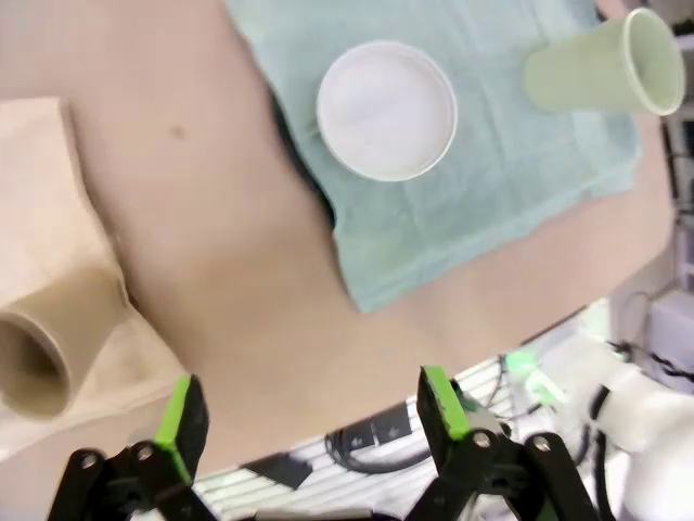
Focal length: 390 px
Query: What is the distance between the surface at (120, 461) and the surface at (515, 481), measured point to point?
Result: The distance is about 10.9 cm.
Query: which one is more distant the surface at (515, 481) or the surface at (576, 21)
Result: The surface at (576, 21) sits farther back.
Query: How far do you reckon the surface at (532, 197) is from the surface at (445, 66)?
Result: ~15.9 cm
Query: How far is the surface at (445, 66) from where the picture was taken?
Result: Close to 33.6 cm.
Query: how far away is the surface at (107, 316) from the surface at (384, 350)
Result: Around 27.6 cm.
